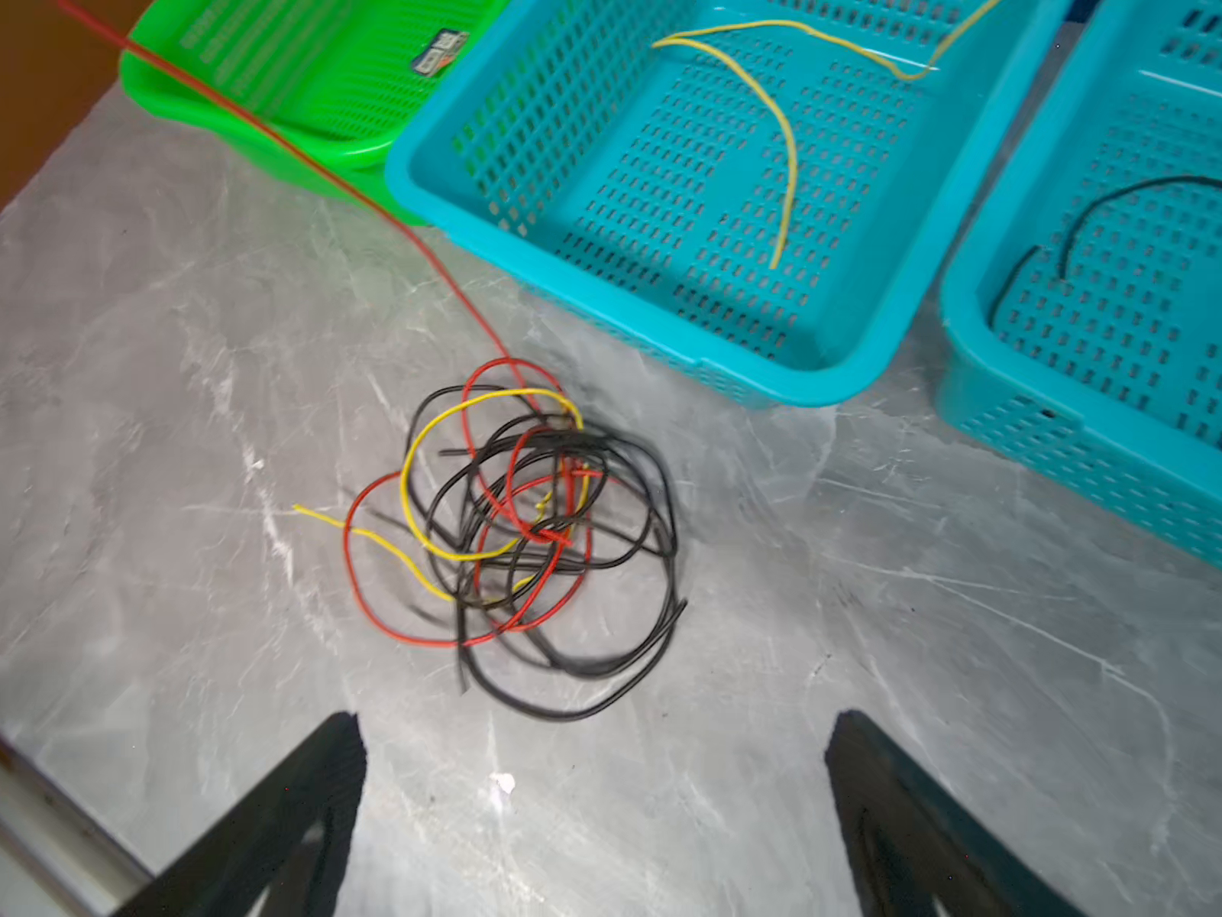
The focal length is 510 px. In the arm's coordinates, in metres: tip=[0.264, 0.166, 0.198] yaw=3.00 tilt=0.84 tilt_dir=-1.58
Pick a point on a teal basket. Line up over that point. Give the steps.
Teal basket: at (1116, 371)
Spot straight below the gripper: (658, 691)
Offset right in the picture ≈ 0.259 m
Offset up in the picture ≈ 0.156 m
Picture right, in the arm's axes = (cos(yaw), sin(yaw)) = (cos(3.00), sin(3.00)) = (-0.990, 0.141)
Picture up, in the arm's axes = (-sin(yaw), cos(yaw)) = (-0.141, -0.990)
Move = offset right · picture right + offset up · picture up = 0.259 · (-0.990, 0.141) + 0.156 · (-0.141, -0.990) = (-0.278, -0.118) m
New position = tip + move = (0.264, 0.166) + (-0.278, -0.118) = (-0.014, 0.048) m
Length of the move = √((-0.278)² + (-0.118)²) = 0.302 m
Lined up to begin with (within 0.02 m)? 0.302 ≥ 0.02, so no
